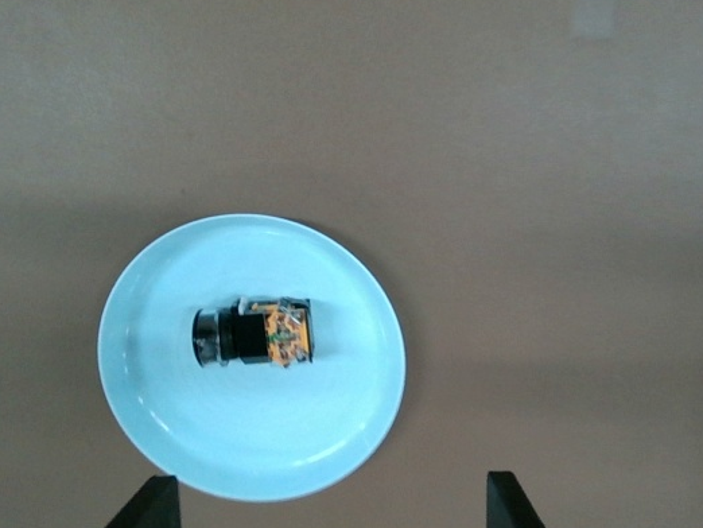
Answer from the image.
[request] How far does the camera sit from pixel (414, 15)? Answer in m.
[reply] Approximately 0.294 m
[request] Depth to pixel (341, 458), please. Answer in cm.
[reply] Approximately 33.2 cm
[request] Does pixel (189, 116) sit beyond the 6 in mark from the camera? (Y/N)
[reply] Y
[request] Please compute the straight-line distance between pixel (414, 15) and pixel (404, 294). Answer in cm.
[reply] Approximately 16.0 cm
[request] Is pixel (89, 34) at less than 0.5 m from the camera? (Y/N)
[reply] Y
